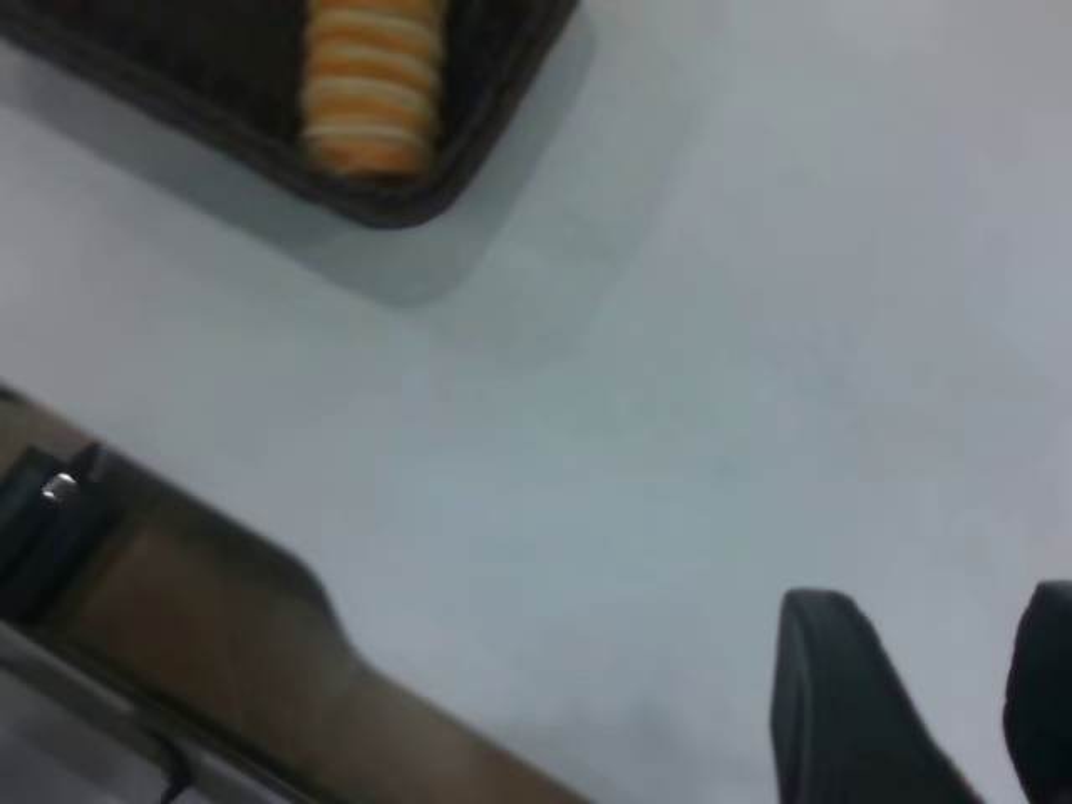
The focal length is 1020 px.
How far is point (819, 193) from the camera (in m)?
0.519
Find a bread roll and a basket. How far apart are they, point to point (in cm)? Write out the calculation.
Bread roll: pixel (367, 84), depth ≈ 45.2 cm
Basket: pixel (401, 185), depth ≈ 40.7 cm
Difference across the image ≈ 5.8 cm
Depth difference = 45.2 - 40.7 = 4.5 cm
Straight-line distance = √(difference across the image² + depth difference²) = √(5.8² + 4.5²) = 7.3 cm
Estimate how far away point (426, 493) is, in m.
0.470
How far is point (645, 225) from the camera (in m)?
0.508
